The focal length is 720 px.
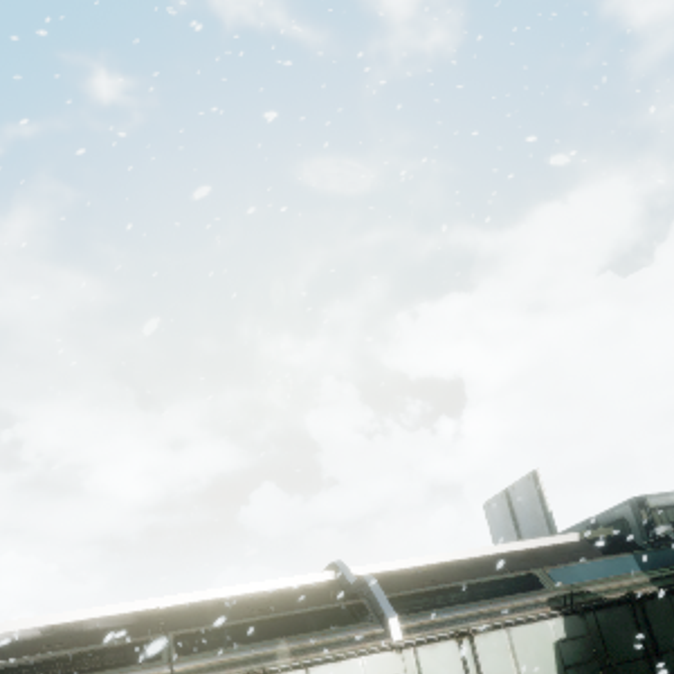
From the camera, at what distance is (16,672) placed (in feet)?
48.5

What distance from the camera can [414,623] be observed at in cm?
1238

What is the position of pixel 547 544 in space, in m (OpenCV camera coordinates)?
(5.05, 5.12, 16.56)

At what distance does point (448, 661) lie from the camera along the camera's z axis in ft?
38.3

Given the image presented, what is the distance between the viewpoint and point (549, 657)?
1210 centimetres

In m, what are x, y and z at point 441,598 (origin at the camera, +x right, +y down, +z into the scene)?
(2.71, 6.80, 17.68)

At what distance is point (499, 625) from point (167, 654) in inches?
221

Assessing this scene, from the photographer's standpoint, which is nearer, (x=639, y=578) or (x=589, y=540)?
(x=639, y=578)

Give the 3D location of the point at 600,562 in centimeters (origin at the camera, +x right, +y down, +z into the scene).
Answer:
(554, 485, 1440)

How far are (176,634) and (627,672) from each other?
314 inches

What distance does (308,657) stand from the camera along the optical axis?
1149 cm

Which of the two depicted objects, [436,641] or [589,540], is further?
[589,540]

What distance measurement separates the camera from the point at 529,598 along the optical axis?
43.2 feet

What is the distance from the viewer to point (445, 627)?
12.3 m

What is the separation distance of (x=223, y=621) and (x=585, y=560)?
7.40 m

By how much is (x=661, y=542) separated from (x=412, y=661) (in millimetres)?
7441

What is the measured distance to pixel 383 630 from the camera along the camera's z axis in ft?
40.0

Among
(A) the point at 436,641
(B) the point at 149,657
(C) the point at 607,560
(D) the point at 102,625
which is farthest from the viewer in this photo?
(B) the point at 149,657

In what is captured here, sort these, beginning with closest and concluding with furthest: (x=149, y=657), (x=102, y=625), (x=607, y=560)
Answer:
(x=102, y=625)
(x=607, y=560)
(x=149, y=657)

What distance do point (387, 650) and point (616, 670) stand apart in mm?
4308

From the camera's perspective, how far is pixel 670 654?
41.5 feet

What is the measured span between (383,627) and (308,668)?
1.69 m
